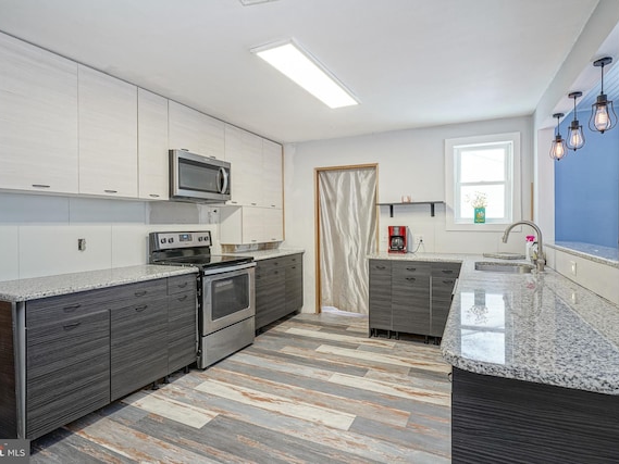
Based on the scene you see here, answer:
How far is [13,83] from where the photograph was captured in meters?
2.09

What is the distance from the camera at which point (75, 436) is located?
2108 millimetres

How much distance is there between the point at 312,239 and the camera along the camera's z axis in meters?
5.06

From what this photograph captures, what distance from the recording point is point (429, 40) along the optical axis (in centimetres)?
228

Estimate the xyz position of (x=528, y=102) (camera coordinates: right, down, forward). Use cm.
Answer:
(206, -122, 350)

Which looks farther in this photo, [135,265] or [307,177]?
[307,177]

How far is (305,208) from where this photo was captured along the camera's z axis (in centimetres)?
511

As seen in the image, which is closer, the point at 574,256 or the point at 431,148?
the point at 574,256

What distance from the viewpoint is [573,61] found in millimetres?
2336

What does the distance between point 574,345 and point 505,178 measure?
3465 mm

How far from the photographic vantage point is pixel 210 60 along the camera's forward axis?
2.49m

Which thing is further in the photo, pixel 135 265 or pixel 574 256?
pixel 135 265

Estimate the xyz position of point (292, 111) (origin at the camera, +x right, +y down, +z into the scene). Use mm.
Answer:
(-176, -1207, 3659)

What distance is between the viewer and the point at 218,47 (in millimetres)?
2303

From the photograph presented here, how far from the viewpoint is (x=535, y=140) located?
3534 millimetres

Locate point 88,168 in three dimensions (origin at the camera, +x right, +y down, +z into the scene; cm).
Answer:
(-152, -44, 250)

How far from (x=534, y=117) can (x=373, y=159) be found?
1.75 meters

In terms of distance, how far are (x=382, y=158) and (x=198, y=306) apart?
2892 mm

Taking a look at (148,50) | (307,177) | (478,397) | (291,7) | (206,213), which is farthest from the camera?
(307,177)

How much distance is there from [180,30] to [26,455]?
245 centimetres

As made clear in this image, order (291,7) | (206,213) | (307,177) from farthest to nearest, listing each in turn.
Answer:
(307,177)
(206,213)
(291,7)

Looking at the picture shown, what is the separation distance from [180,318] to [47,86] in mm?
1819

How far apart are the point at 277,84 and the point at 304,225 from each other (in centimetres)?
245
